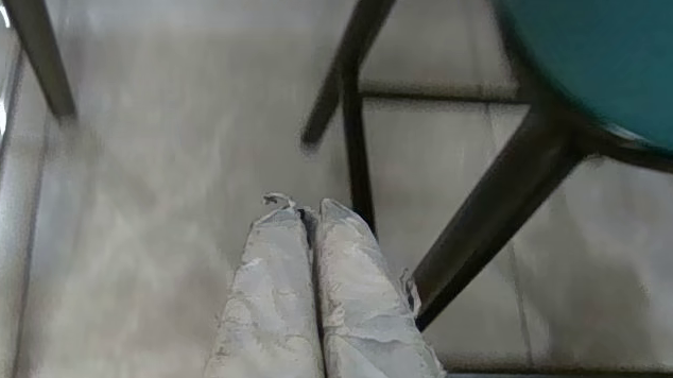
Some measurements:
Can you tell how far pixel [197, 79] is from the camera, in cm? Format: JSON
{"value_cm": 93.7}

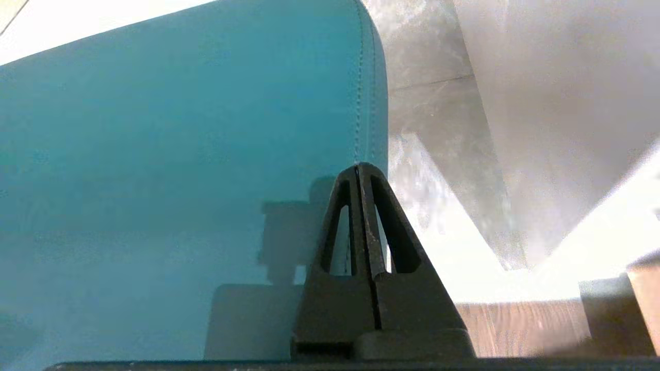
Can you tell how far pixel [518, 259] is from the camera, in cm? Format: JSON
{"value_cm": 66.3}

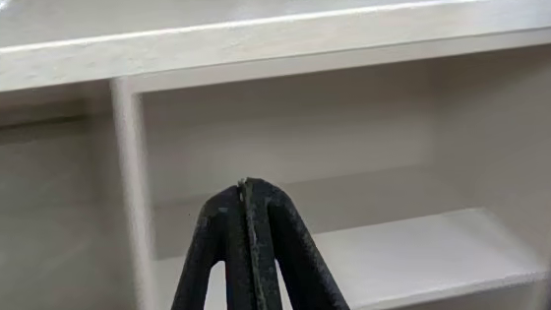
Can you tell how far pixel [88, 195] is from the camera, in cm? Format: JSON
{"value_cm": 186.9}

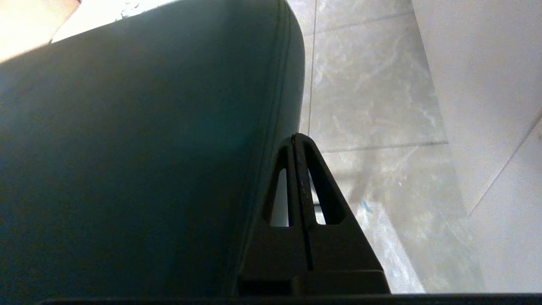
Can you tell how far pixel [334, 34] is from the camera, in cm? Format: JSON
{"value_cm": 107.7}

